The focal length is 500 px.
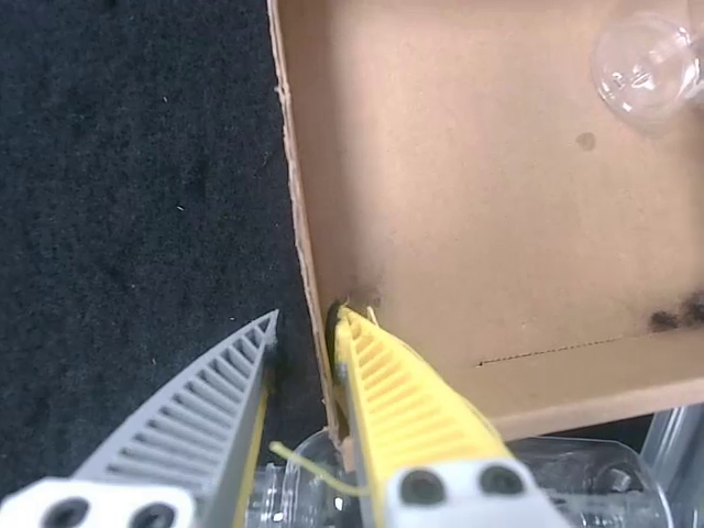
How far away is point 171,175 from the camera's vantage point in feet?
0.526

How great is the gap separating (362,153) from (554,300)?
0.252 ft

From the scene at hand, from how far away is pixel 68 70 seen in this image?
162mm

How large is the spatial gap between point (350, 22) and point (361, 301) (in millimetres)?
94

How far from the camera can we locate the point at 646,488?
0.499 ft

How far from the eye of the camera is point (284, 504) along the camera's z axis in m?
0.145

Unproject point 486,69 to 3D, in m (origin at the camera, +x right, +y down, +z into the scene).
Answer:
(0.049, -0.062, 0.165)

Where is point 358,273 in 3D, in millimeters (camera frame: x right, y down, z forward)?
(6, 5, 156)

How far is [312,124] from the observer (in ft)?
0.529

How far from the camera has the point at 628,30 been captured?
0.172 m

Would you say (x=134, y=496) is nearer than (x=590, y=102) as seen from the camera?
Yes

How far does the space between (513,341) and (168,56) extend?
14.4 cm

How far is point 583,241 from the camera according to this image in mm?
162

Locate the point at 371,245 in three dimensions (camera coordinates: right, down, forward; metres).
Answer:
(0.010, -0.004, 0.157)

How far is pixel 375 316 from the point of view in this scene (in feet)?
0.511

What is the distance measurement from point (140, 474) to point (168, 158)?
0.353 ft

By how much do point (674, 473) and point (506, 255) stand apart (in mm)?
86

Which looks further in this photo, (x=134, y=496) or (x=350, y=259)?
(x=350, y=259)

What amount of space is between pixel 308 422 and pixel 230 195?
0.248ft

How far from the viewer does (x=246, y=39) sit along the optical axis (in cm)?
16.7
